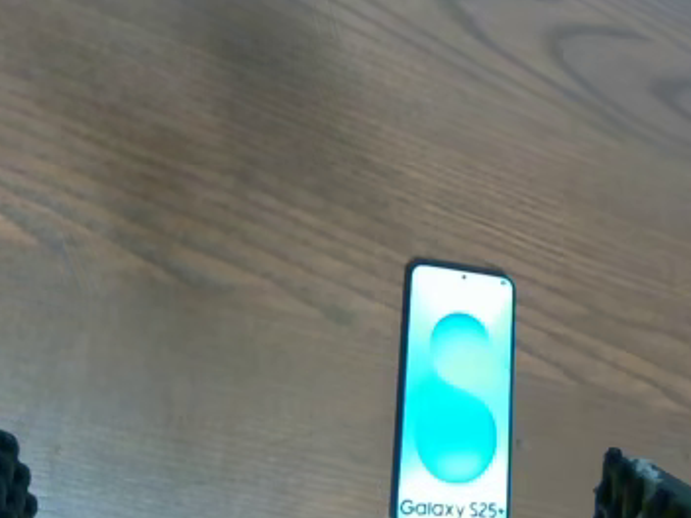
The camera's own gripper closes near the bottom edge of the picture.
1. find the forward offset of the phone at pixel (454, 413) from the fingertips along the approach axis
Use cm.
23.6
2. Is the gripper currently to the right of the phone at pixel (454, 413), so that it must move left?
no
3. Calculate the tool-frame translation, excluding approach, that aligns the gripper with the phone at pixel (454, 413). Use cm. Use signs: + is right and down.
(8.3, 17.6)
